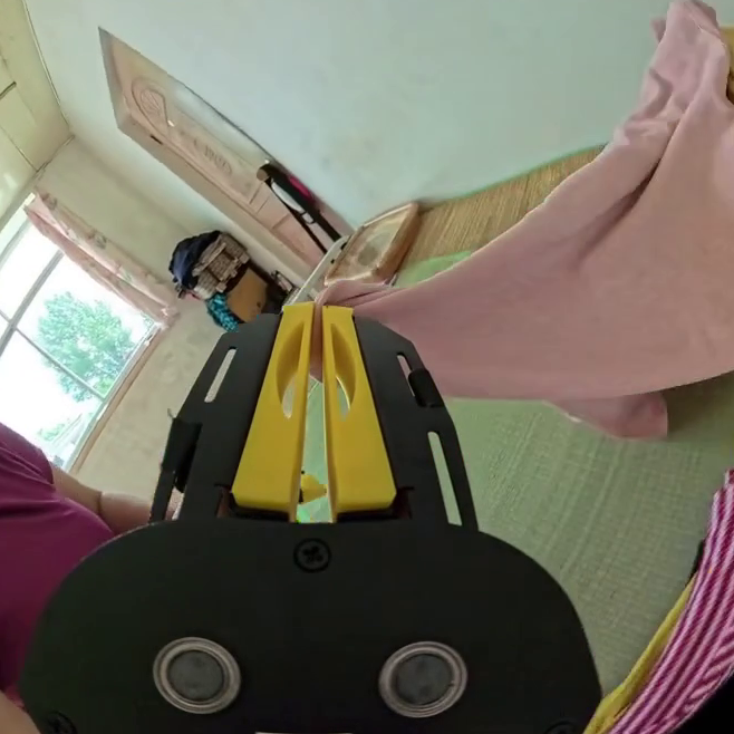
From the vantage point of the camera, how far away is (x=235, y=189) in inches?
59.11

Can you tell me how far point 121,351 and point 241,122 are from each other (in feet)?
8.443

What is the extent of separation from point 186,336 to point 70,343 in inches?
48.62

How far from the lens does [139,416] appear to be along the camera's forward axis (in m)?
2.440

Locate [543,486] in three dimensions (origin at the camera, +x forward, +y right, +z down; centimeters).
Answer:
(32.3, 20.4, 14.2)

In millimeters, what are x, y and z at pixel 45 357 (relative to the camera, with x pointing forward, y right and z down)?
(1960, -3059, 68)

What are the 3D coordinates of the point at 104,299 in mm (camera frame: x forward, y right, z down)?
(2211, -2475, -553)

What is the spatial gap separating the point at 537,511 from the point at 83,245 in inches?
128.93

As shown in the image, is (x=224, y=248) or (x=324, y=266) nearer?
(x=324, y=266)

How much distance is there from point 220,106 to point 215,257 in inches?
47.89

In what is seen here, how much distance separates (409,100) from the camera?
58.9 cm

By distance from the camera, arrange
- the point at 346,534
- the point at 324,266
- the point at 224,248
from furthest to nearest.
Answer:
the point at 224,248
the point at 324,266
the point at 346,534

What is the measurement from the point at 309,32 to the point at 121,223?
2635 millimetres

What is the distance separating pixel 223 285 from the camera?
1976 mm

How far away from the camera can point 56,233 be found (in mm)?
1678

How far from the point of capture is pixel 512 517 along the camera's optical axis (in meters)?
0.327

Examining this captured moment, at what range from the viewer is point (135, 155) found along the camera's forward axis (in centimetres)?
148.1

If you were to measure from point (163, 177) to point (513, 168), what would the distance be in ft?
7.379

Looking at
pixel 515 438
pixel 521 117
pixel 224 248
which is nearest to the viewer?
pixel 515 438

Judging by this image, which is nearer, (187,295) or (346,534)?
(346,534)

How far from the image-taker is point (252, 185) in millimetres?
1375

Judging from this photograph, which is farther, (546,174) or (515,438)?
(546,174)

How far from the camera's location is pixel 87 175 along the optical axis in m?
1.698
